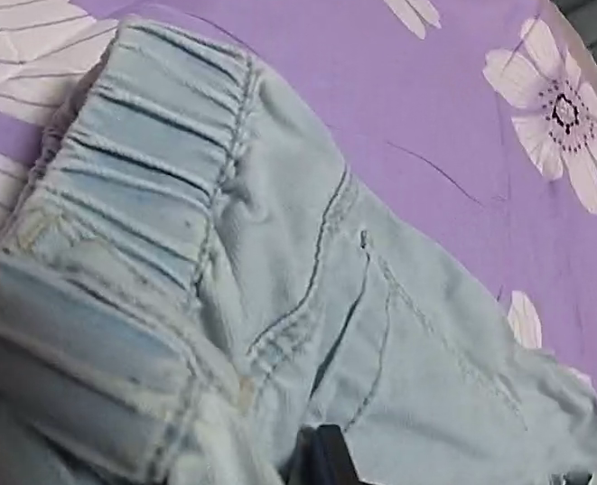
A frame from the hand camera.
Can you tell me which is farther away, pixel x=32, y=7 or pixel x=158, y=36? Pixel x=32, y=7
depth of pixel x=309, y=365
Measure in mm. 121 mm
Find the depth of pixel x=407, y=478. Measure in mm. 138 mm
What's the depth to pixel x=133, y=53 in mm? 104 mm
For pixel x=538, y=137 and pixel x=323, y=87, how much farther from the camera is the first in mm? 295 mm
